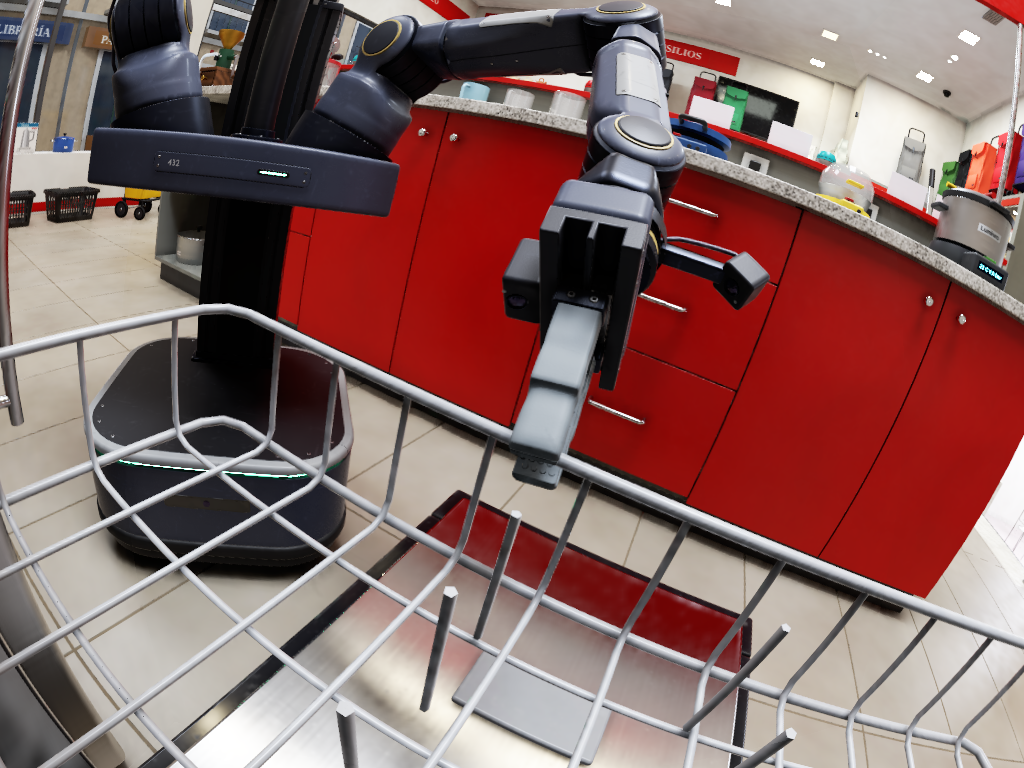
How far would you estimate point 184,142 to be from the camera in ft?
1.580

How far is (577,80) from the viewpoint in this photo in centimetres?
708.0

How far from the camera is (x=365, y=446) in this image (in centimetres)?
123.3

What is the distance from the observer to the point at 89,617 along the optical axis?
0.423ft

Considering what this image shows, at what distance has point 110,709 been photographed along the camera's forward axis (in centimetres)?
41.3

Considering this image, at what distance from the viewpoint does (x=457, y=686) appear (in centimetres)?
51.5

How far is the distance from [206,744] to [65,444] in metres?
0.884

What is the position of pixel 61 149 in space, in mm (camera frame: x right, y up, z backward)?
(-3706, 1929, -2583)

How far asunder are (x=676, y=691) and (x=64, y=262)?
3020 mm

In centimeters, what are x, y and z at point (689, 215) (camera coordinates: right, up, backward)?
(39.3, 37.3, -101.6)

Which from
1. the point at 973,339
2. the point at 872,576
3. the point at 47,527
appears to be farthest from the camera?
the point at 872,576

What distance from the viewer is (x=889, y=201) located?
3.757 ft

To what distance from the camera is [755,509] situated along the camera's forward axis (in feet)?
3.644

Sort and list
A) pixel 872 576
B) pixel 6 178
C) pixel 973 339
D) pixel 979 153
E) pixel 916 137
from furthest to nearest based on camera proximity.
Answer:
pixel 916 137 > pixel 979 153 > pixel 872 576 > pixel 973 339 > pixel 6 178

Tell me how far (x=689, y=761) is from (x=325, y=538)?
0.747 m

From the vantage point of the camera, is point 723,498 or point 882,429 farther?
point 723,498

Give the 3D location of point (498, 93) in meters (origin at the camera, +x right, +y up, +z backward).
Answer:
(-0.048, 1.025, -1.559)

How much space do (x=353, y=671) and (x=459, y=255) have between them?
1.184 m

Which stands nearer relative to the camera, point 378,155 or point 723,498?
point 378,155

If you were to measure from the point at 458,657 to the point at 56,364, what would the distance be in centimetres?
145.2

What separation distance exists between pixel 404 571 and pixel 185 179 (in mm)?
610

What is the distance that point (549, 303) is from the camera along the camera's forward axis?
24.9 cm

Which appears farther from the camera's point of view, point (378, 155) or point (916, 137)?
point (916, 137)
